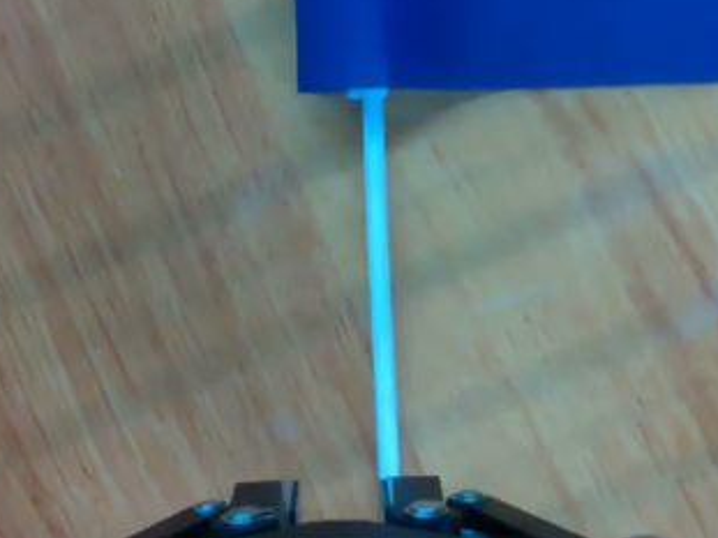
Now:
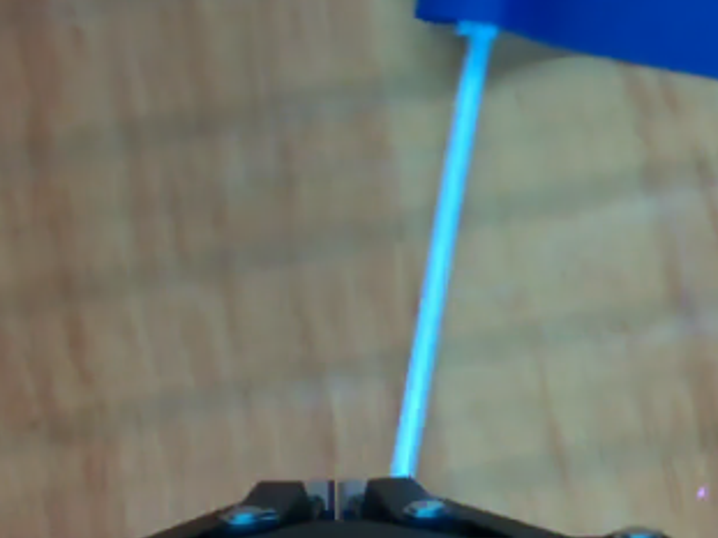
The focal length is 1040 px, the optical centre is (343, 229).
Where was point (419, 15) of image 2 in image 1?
[302, 90]
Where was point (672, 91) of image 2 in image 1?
[594, 107]
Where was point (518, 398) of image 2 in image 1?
[507, 456]
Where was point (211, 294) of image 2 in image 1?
[164, 420]
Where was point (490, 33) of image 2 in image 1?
[381, 92]
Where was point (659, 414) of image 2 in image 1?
[659, 441]
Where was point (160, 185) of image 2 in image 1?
[86, 321]
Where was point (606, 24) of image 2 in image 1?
[510, 51]
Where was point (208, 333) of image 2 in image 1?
[171, 461]
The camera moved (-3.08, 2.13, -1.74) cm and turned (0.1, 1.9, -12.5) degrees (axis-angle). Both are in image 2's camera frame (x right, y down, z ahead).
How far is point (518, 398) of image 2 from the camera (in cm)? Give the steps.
Same point in image 1: (507, 456)
Lens distortion: small
With the camera's turn undone = (507, 456) rotated by (-0.1, -1.9, 12.5) degrees = (419, 483)
Disparity in x = 419 − 518 = -99 px
Pixels from centre = 419 − 343 = 76 px
Depth = (focal length × move right − pixels from centre × move ahead) / disparity = (1040 × (-3.08) − 76 × (-1.74)) / (-99) = (-3203.2 − (-132.24)) / (-99) = -3070.96 / (-99) = 31.0 cm
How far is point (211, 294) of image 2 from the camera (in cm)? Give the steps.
Same point in image 1: (164, 420)
Lens distortion: small
With the camera's turn undone = (164, 420) rotated by (-0.1, -1.9, 12.5) degrees = (91, 376)
Disparity in x = 91 − 211 = -120 px
Pixels from centre = 91 − 343 = -252 px
Depth = (focal length × move right − pixels from centre × move ahead) / disparity = (1040 × (-3.08) − (-252) × (-1.74)) / (-120) = (-3203.2 − 438.48) / (-120) = -3641.68 / (-120) = 30.3 cm
